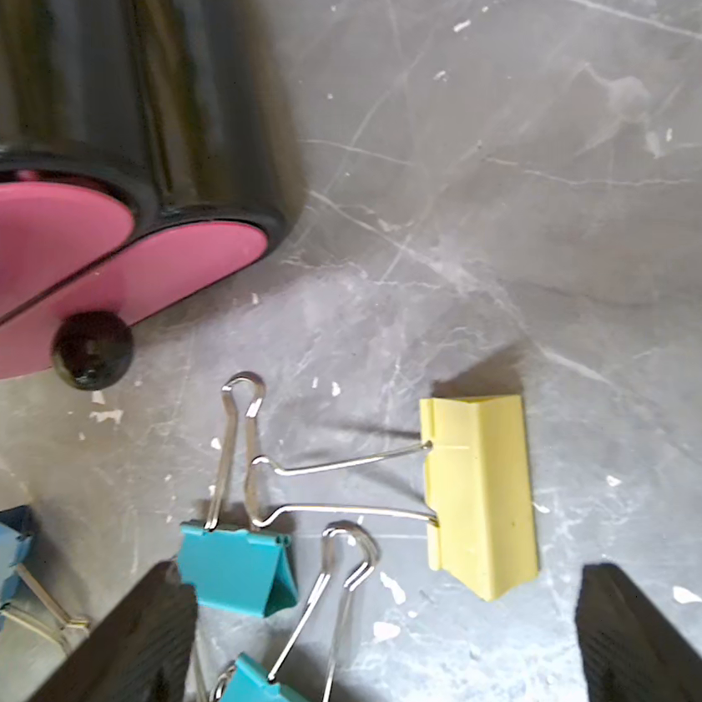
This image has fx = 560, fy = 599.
Q: Work out which of the teal clip at 234,566 and the yellow clip at 480,492 is closer to the camera.
A: yellow clip
Q: is the yellow clip at 480,492 over 6 cm wide
Yes or no?
A: no
Q: Quick check: how far is the yellow clip at 480,492 from the teal clip at 234,566? [centimeters] Just the number.
A: 10.4
